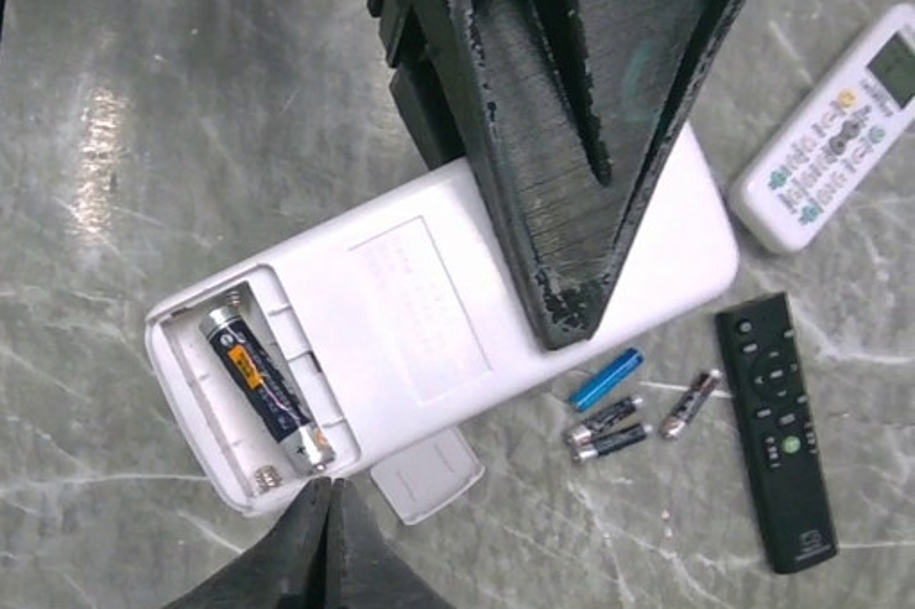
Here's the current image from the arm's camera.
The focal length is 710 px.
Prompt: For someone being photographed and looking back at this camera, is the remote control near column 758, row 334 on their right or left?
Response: left

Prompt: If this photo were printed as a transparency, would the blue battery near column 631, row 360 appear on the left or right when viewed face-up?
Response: right

